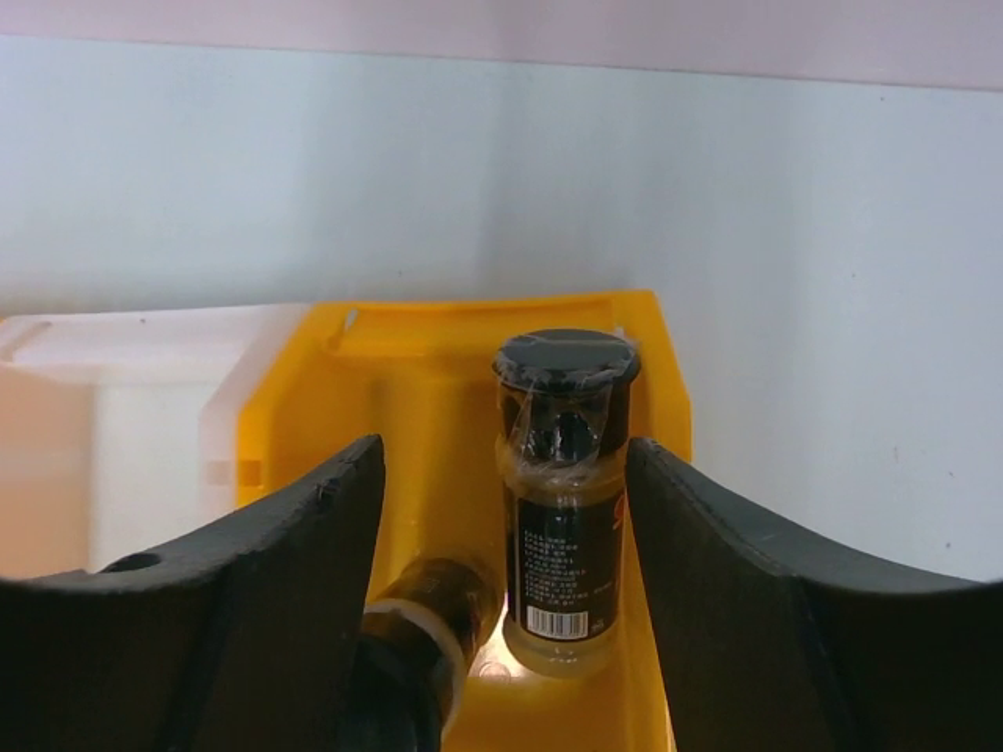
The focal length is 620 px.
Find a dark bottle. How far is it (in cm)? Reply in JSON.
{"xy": [566, 379], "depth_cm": 14.9}
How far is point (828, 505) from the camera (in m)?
0.222
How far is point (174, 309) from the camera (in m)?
0.257
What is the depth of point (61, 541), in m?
0.251
